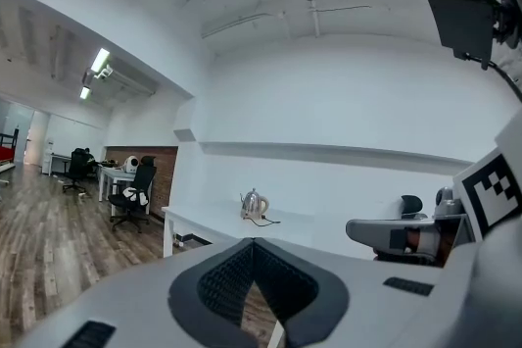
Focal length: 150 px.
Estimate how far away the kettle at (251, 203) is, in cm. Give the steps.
Physical size ≈ 20.9 cm
Endpoints: (242, 203), (268, 203)
Apparent size = 268 - 242 = 26 px
Distance from the camera = focal length × physical size / apparent size = 150 × 20.9 / 26 = 120.6 cm
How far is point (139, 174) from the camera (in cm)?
214.4
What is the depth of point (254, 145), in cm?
183.1
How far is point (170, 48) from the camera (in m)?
1.443
